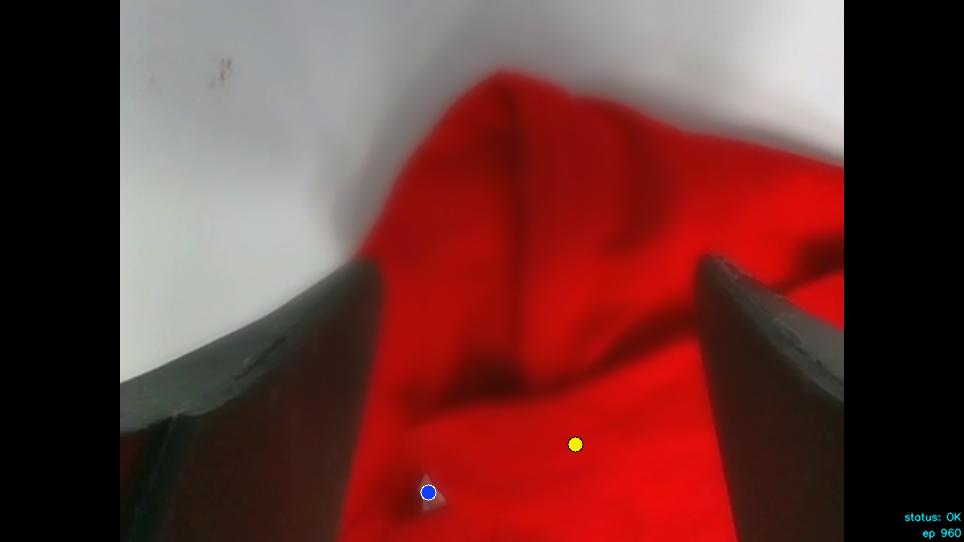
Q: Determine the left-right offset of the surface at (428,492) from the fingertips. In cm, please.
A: To be in line with the surface at (428,492), the fingertips should slide 3.1 centimeters left.
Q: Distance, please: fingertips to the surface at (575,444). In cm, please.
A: The surface at (575,444) is located 8.2 centimeters from the end effector's fingertips.
